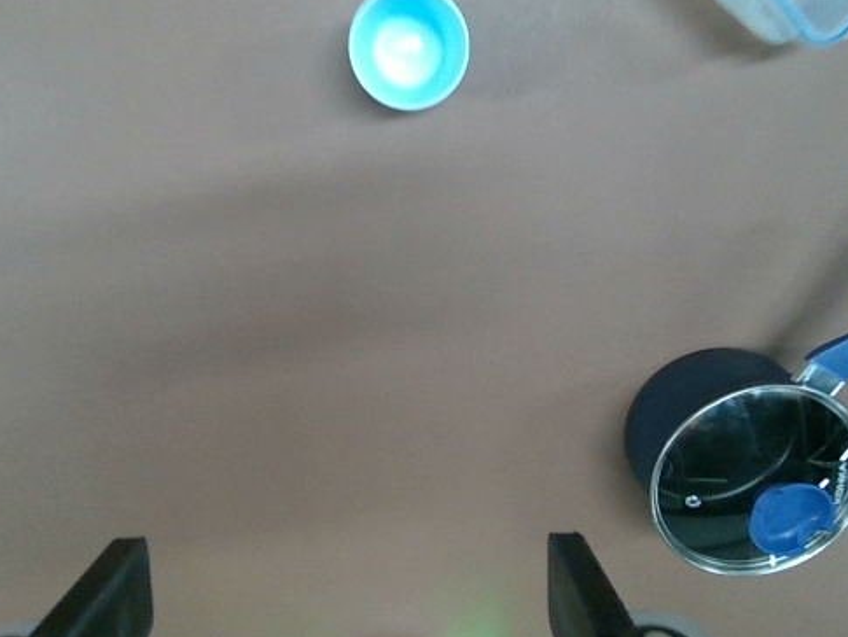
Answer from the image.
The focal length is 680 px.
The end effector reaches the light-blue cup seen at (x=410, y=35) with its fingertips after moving two centimetres right, twenty-one centimetres up and thirty-six centimetres forward.
